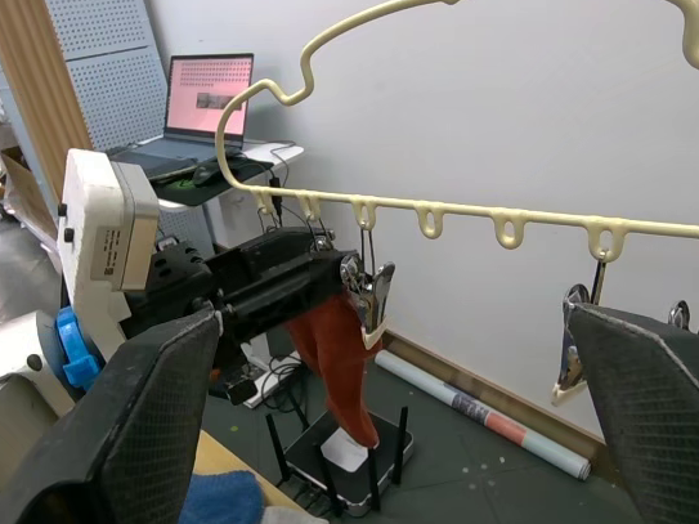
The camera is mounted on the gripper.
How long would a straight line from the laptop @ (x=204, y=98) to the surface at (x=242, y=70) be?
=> approx. 0.152 m
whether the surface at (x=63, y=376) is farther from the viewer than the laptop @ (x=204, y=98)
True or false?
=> false
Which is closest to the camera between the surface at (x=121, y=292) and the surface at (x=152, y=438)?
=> the surface at (x=152, y=438)
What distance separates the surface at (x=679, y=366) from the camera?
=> approx. 0.071 m
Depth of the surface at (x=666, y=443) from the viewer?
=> approx. 0.073 m
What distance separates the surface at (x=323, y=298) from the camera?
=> approx. 0.238 m
